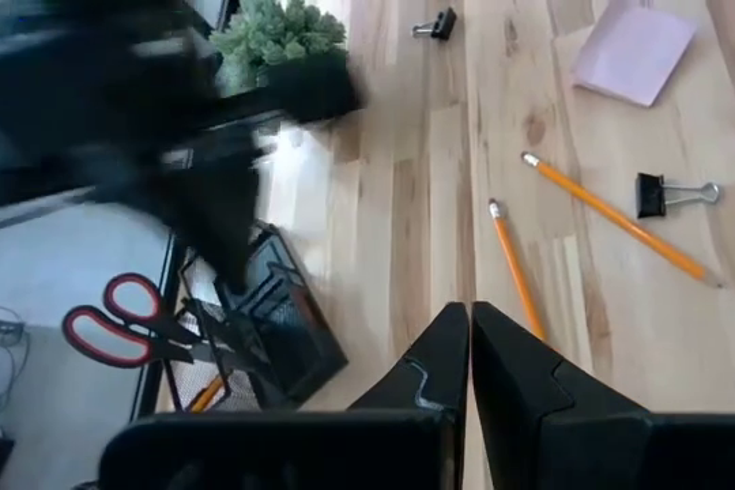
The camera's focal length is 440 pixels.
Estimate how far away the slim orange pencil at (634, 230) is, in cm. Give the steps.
Physical size ≈ 18.8 cm
Edges: (522, 156), (721, 287)
Size in the image = √((721 − 522)² + (287 − 156)²) = 238 px
Depth = focal length × physical size ÷ size in the image = 440 × 18.8 ÷ 238 = 34.8 cm
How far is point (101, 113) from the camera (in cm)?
16.6
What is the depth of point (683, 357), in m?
0.298
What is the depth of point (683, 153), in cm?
34.1
